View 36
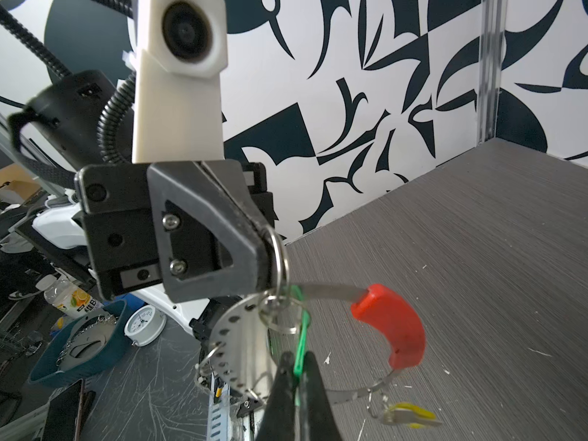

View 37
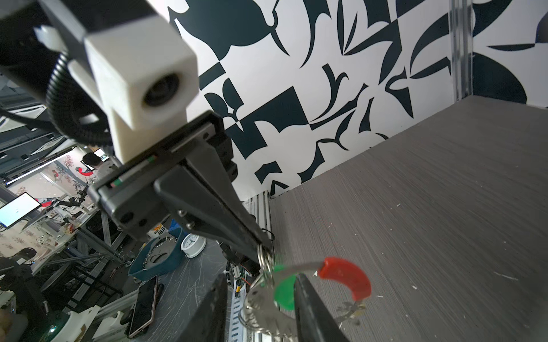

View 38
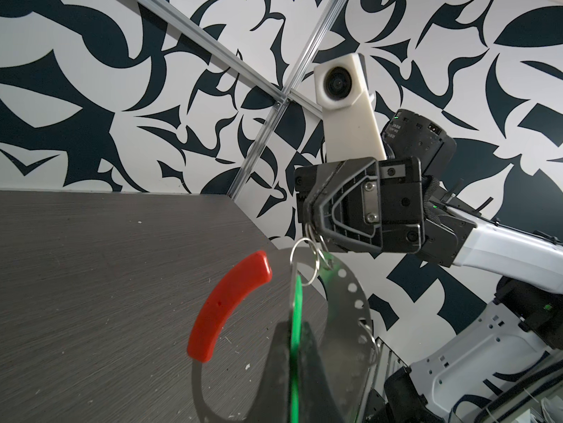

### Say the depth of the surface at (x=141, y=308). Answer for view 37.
That's 24.3 in.

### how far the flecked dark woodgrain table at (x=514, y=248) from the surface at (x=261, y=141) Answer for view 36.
Looks like 21.7 in.

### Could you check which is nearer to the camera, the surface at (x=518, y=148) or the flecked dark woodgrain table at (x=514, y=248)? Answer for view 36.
The flecked dark woodgrain table at (x=514, y=248) is closer to the camera.

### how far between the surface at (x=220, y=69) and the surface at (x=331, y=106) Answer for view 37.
approx 15.0 in

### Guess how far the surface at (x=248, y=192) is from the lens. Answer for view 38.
I'd estimate 39.1 in.

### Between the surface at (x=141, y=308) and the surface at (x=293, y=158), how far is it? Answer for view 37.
Best guess: 27.4 in.

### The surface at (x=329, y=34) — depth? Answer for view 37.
Somewhere near 22.0 in.

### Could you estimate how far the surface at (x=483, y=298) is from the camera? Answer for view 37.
I'd say 11.1 in.

